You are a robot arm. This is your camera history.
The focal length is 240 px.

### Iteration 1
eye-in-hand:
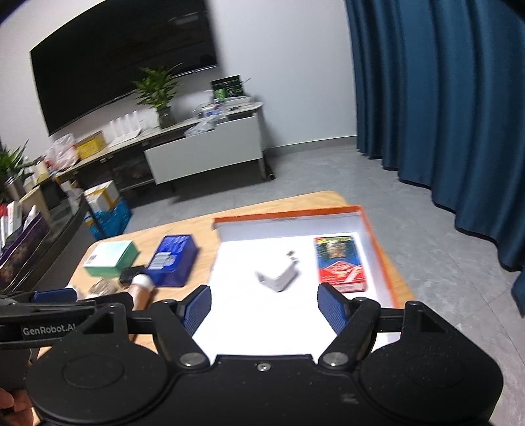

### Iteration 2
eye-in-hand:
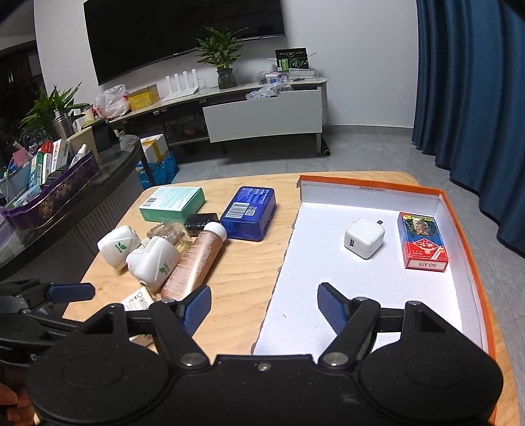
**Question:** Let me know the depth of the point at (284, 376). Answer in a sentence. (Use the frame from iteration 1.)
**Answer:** The camera is separated from the point at (284, 376) by 50 mm.

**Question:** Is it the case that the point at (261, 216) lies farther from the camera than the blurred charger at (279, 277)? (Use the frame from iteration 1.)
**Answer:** yes

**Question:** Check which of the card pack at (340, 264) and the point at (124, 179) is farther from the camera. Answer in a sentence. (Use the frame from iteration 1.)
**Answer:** Between the card pack at (340, 264) and the point at (124, 179), the more distant from the lens is the point at (124, 179).

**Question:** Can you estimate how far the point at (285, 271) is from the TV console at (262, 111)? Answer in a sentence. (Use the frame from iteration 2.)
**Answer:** The Euclidean distance from the TV console at (262, 111) to the point at (285, 271) measures 1049 mm.

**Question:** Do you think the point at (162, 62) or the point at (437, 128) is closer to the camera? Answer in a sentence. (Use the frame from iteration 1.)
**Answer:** Out of the point at (162, 62) and the point at (437, 128), closest to the camera is the point at (437, 128).

